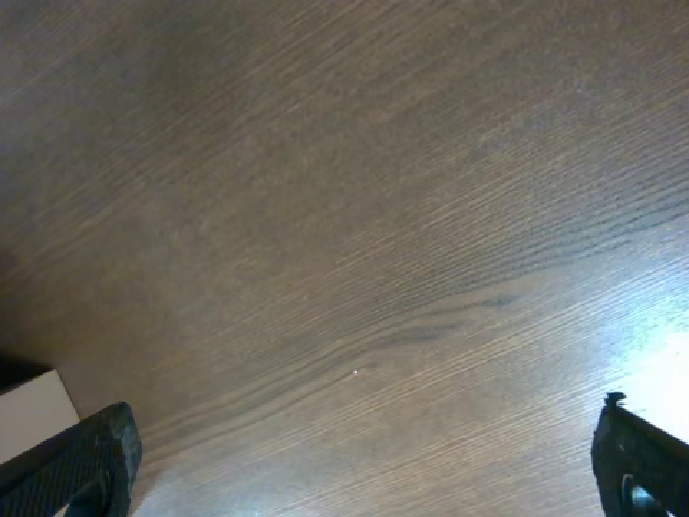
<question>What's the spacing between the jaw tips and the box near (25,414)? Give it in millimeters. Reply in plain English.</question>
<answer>About 340 mm straight-line.</answer>
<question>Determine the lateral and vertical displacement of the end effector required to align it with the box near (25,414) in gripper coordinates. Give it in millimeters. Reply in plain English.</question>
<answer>Shift 241 mm to the left and 164 mm down.</answer>
